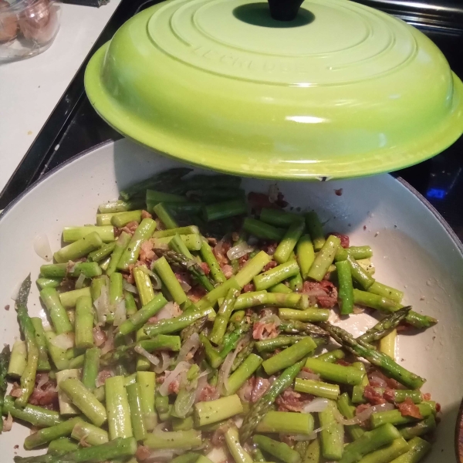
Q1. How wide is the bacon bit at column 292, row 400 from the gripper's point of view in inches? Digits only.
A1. 0.6

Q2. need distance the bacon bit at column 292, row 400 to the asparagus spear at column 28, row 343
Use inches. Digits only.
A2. 6.9

